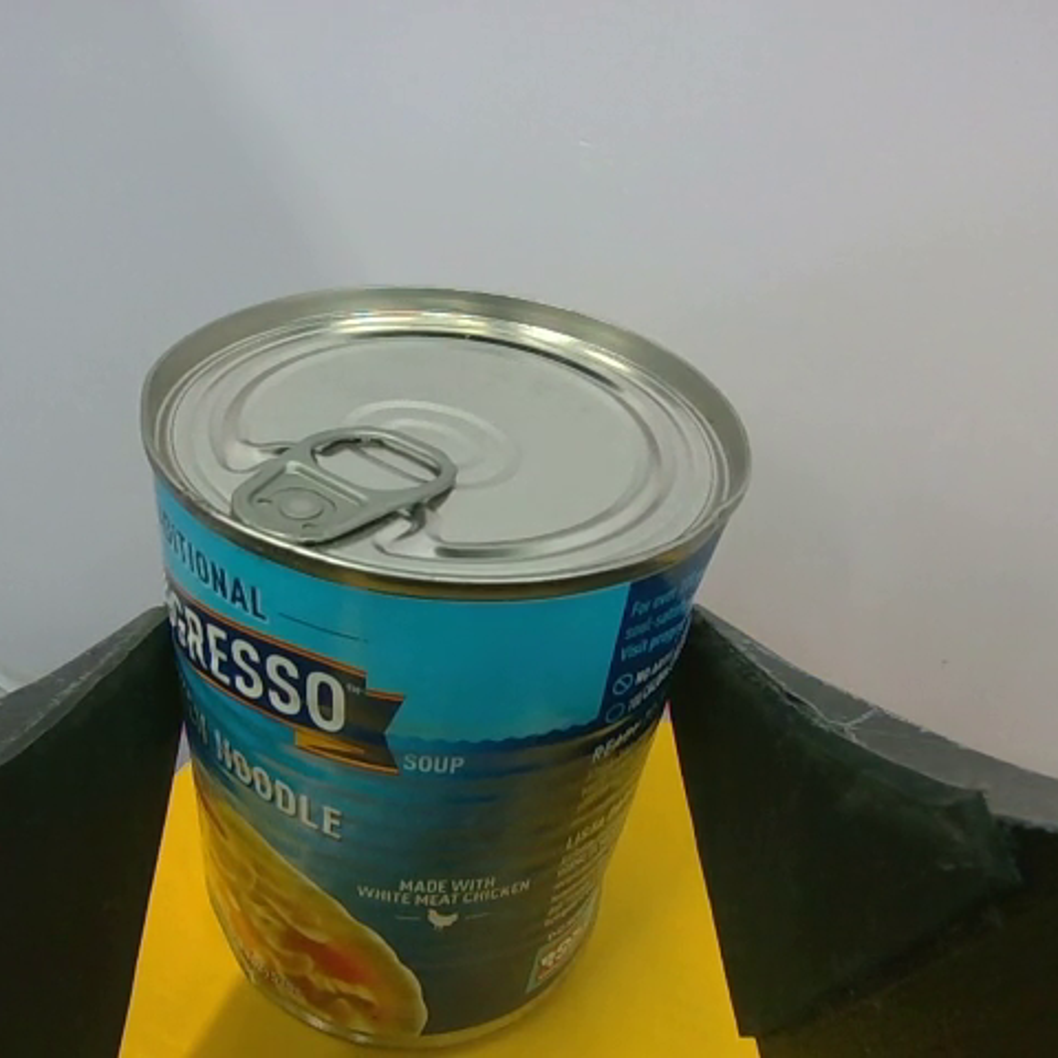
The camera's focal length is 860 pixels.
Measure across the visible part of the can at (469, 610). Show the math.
Actual size ~ 12.8 cm
Endpoints: (424, 289), (526, 1009)
Size in pixels = sqrt((526 - 424)**2 + (1009 - 289)**2) = 727 px
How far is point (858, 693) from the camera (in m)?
0.328
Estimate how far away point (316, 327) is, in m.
0.138
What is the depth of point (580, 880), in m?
0.132
